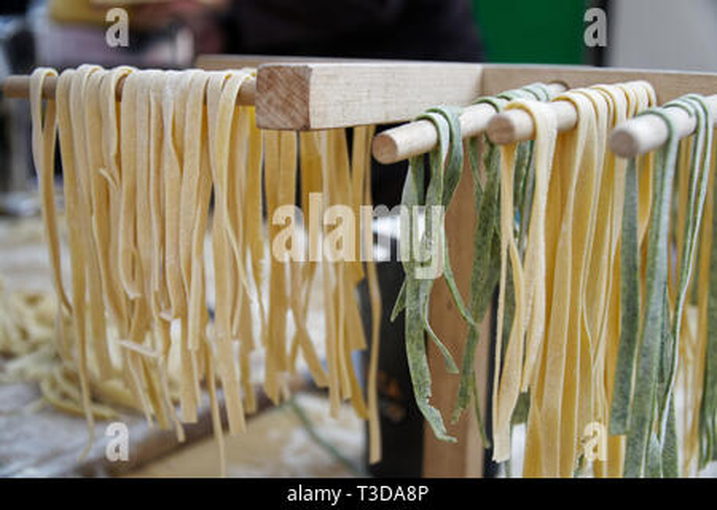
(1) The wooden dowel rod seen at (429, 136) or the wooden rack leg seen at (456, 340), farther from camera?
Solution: The wooden rack leg.
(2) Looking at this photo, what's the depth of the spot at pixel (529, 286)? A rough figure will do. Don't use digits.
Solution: Six hundred seventy-three millimetres.
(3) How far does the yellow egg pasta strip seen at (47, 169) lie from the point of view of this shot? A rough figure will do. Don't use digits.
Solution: Eight hundred five millimetres.
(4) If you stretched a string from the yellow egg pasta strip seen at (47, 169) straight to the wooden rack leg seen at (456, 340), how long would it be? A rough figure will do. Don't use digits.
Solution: Three hundred twenty millimetres.
